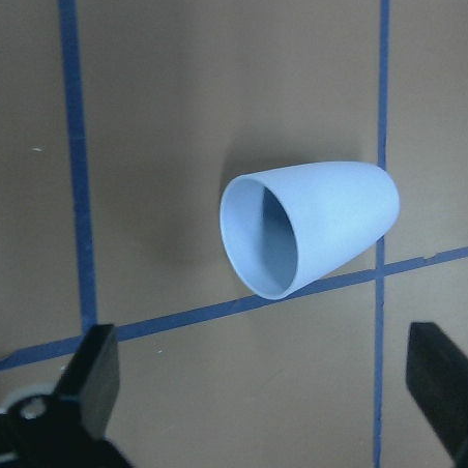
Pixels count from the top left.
Operator: What distance along the pointing axis separates the jaws from the pale blue-white cup? (Unit: m) Digits only.
Robot: 0.12
Operator: What direction, left or right, puts the gripper in line with the pale blue-white cup?
Robot: right
